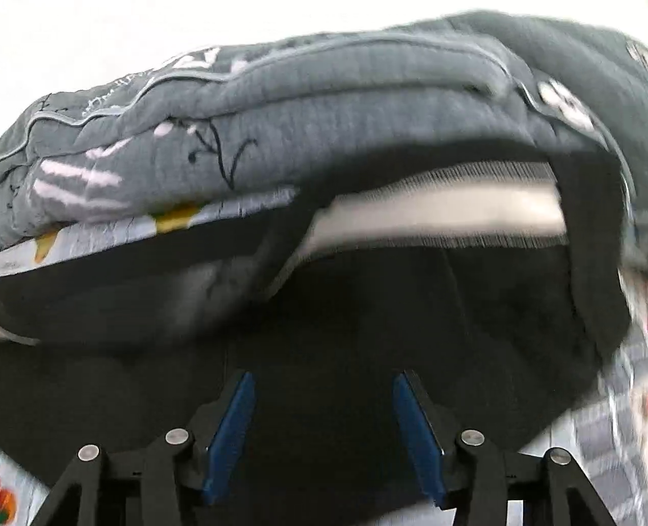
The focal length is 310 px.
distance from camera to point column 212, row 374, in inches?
The depth is 6.8 in.

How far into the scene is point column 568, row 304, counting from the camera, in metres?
I'd estimate 0.159 m.

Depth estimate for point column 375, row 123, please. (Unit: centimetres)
Roughly 24.8 cm.

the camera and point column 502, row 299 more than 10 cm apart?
Yes

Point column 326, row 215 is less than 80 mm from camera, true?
No

